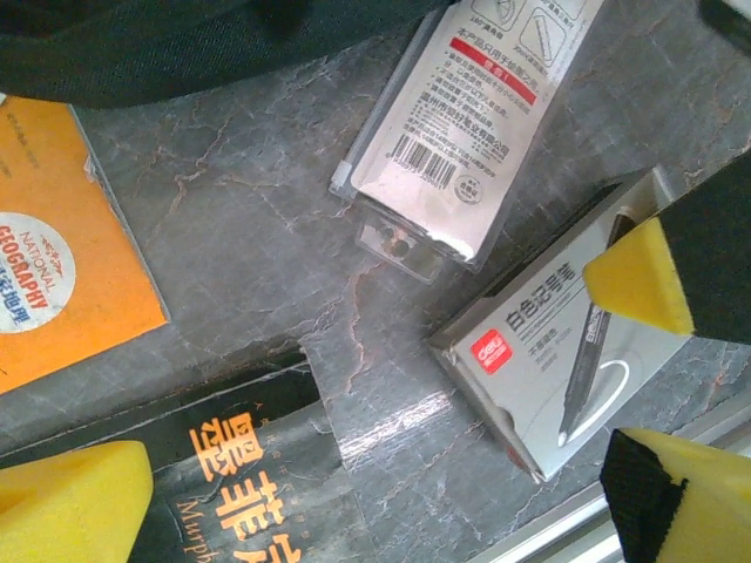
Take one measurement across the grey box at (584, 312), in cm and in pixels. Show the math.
Actual size ≈ 8.7 cm
Endpoints: (535, 257), (645, 381)
Apparent size = √((645 − 535)² + (381 − 257)²) = 166 px
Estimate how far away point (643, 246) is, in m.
0.131
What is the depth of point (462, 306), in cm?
24.6
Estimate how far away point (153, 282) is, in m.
0.207
